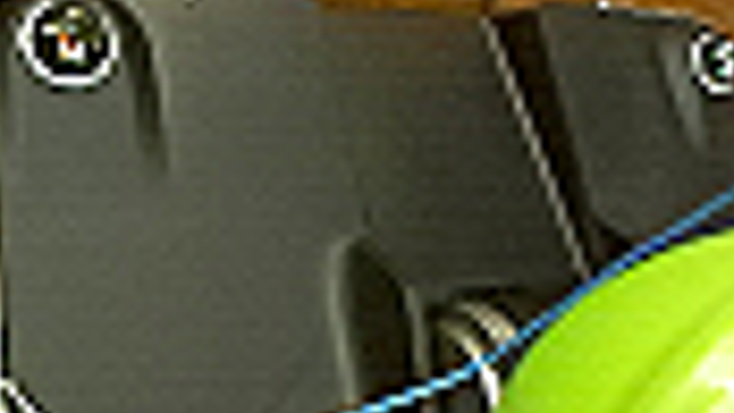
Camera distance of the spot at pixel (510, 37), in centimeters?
About 65.0 centimeters.
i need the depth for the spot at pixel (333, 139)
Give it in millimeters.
Maybe 505 millimeters.
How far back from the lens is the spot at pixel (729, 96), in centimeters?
Estimated at 69.4 centimeters.
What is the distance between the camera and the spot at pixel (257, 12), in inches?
I'd say 20.4 inches.
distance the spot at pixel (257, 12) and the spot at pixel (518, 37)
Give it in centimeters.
approx 23.5 centimeters
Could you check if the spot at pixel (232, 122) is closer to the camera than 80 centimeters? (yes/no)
Yes.
